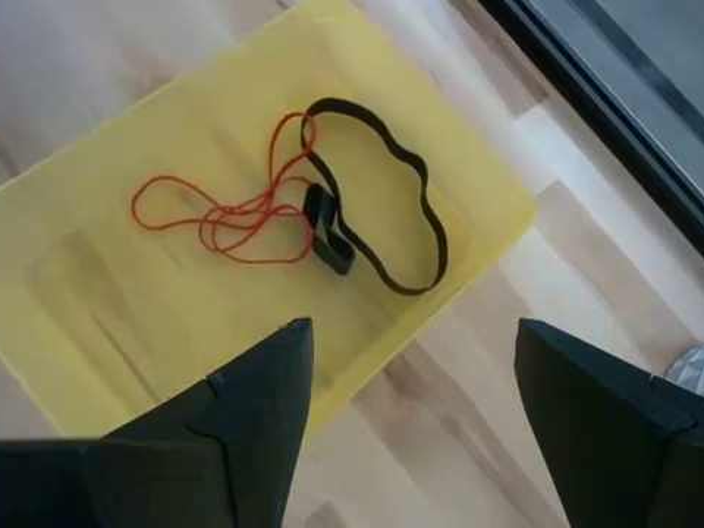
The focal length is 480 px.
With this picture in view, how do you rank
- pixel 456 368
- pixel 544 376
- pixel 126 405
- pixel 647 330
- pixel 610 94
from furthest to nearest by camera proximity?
pixel 610 94 > pixel 647 330 > pixel 456 368 > pixel 126 405 > pixel 544 376

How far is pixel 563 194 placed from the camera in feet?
1.14

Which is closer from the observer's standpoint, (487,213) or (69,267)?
(69,267)

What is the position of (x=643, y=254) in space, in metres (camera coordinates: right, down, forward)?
(0.217, -0.007, 0.342)

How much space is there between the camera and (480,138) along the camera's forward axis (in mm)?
347

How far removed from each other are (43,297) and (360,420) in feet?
0.65

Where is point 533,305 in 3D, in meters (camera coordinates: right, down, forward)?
(0.124, 0.029, 0.321)

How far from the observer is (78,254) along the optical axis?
29.4cm

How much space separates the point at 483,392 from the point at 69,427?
0.794 ft

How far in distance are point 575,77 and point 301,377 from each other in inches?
14.19

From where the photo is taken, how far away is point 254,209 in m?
0.31

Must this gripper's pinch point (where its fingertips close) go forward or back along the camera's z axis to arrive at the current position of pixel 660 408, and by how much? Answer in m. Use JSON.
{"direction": "back", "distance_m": 0.045}

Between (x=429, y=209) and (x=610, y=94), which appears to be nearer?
(x=429, y=209)

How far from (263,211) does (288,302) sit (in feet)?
0.20

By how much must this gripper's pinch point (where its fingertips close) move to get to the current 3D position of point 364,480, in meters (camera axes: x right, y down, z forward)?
(-0.009, 0.109, 0.173)

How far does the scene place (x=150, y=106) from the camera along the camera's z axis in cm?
32.3

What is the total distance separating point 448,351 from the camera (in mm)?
306

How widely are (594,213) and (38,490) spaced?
0.38m

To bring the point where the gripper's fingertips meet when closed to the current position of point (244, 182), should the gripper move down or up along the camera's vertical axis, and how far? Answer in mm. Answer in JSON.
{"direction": "up", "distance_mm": 72}

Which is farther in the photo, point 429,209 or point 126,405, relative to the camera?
point 429,209

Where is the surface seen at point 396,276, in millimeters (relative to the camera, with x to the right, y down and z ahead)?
(30, 8, 313)

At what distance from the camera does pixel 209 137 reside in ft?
1.06

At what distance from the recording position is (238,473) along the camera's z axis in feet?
0.21

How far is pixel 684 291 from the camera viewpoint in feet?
1.11

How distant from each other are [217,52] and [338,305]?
0.20 metres

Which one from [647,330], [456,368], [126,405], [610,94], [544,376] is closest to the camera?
[544,376]

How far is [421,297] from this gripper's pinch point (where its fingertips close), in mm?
205
